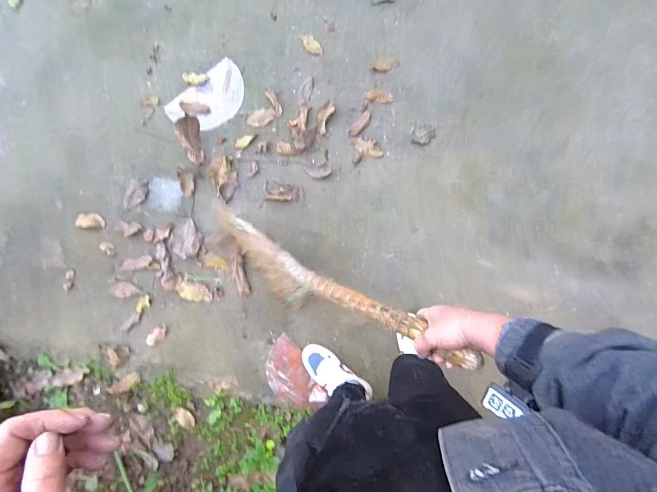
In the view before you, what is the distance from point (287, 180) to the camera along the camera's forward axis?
4.430 ft

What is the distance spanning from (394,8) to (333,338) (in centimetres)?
136.3

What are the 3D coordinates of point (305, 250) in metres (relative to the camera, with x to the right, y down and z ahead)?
(-0.084, 0.017, 1.320)

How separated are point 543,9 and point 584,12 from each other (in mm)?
214

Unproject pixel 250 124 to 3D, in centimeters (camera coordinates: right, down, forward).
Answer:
(-29.5, -45.8, 136.5)

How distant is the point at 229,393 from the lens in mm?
1278

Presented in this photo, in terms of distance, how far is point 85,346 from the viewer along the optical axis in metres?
1.30

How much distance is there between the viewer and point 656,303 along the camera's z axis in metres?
1.38

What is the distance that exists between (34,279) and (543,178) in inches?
77.73

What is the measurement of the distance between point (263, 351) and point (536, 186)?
1241 mm

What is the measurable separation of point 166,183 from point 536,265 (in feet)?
4.70

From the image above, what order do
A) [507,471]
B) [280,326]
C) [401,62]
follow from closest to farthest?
[507,471]
[280,326]
[401,62]

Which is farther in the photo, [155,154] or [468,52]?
[468,52]

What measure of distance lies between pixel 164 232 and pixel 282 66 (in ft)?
2.56

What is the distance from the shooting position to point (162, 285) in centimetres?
129.7

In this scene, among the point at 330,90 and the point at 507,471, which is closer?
the point at 507,471

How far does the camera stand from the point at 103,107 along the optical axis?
1.35 m

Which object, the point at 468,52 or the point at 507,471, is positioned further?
the point at 468,52

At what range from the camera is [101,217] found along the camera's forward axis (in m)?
1.31

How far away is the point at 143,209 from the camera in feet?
4.34

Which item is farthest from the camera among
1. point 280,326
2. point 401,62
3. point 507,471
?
point 401,62

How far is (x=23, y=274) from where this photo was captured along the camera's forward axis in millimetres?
1304

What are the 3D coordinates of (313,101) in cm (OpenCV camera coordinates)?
(-6.0, -55.7, 139.8)
